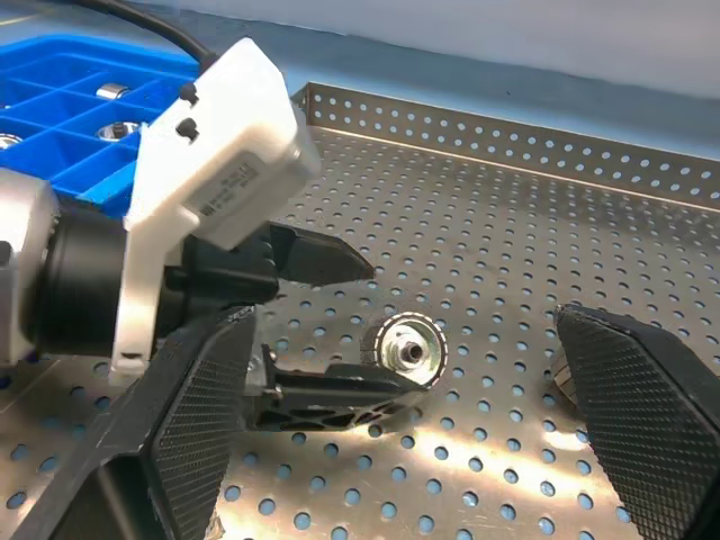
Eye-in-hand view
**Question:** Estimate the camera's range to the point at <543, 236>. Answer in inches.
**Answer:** It's about 13.9 in away.

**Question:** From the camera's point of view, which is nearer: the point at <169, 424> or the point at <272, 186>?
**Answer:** The point at <169, 424> is nearer.

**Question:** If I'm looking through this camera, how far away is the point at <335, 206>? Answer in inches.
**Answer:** About 14.3 in from the camera.

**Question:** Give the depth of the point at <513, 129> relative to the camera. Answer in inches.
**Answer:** The point at <513, 129> sits about 16.7 in away.

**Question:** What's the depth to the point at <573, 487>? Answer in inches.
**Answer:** It's about 8.1 in away.

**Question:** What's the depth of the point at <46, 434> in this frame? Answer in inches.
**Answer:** Estimated at 8.3 in.

